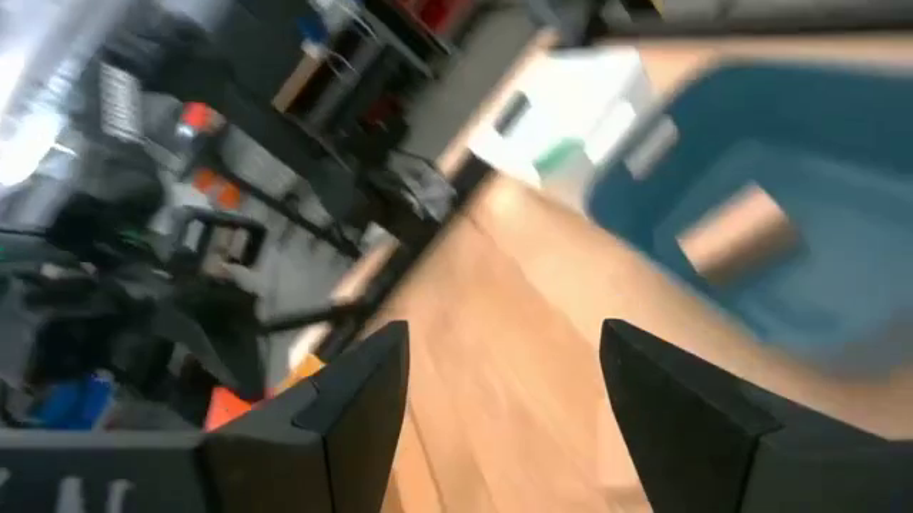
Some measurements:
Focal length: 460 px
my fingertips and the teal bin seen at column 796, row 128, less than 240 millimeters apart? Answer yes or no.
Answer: No
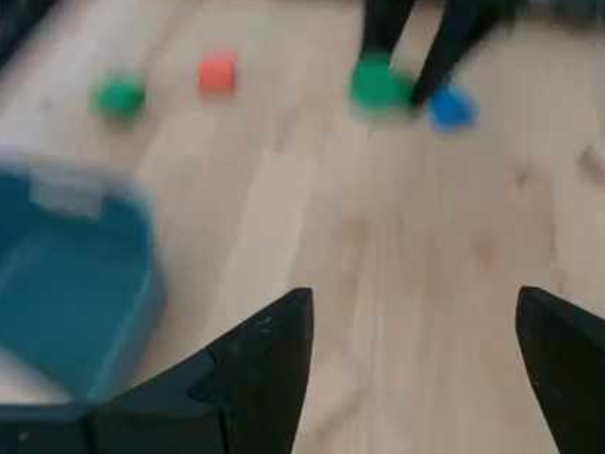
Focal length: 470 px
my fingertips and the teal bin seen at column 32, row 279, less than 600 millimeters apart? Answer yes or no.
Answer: Yes
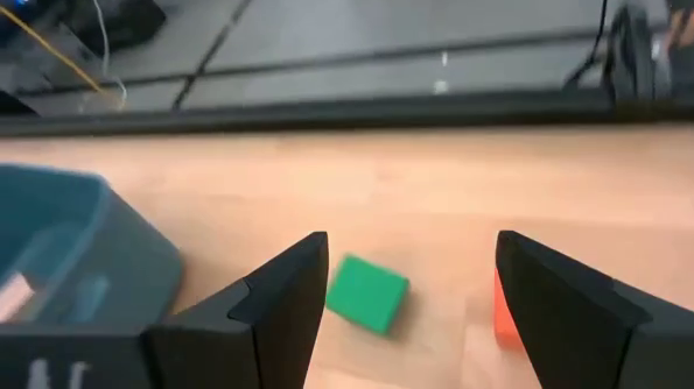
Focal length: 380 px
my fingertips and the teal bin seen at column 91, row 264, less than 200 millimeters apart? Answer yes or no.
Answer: Yes
